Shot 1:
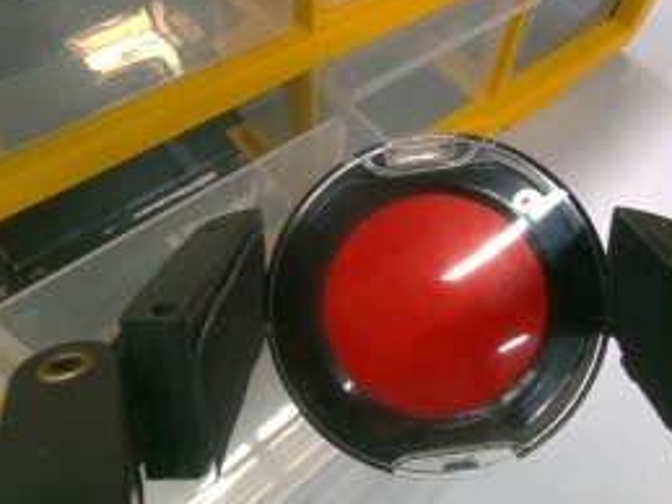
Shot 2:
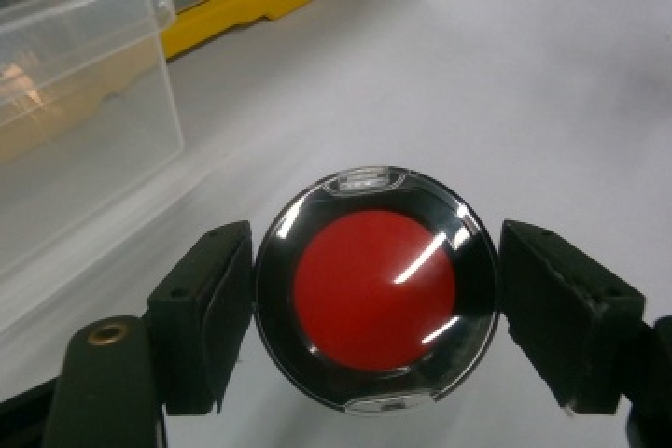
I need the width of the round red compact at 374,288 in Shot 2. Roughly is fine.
51mm.
